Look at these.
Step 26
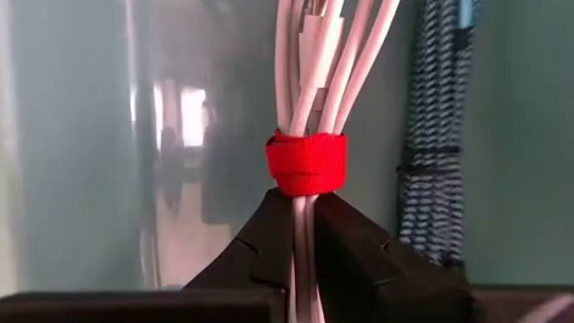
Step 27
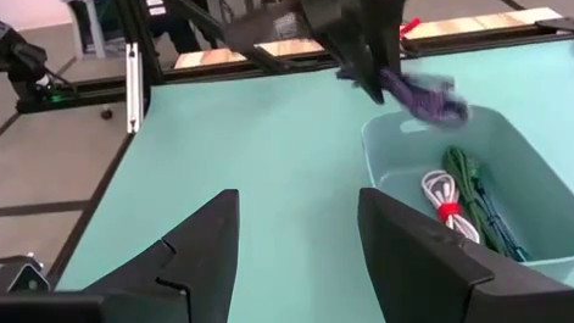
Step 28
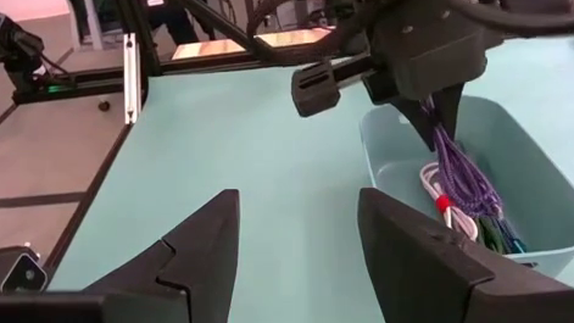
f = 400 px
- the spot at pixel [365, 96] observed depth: 55.7 cm
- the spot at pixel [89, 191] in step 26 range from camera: 11.4 cm
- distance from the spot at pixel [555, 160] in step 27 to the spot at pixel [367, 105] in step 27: 22.9 cm
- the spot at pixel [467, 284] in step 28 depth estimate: 6.2 cm
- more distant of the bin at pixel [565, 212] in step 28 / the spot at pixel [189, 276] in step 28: The bin at pixel [565, 212] in step 28
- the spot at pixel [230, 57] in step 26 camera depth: 11.3 cm
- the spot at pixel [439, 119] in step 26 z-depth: 11.9 cm
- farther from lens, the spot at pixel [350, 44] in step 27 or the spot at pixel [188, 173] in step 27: The spot at pixel [188, 173] in step 27
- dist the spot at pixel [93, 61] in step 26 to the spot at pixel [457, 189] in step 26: 11.4 cm
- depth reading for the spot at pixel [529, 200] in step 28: 35.8 cm
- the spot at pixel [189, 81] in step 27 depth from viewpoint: 69.3 cm
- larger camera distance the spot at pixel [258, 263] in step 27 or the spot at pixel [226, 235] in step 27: The spot at pixel [258, 263] in step 27
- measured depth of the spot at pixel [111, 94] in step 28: 69.5 cm
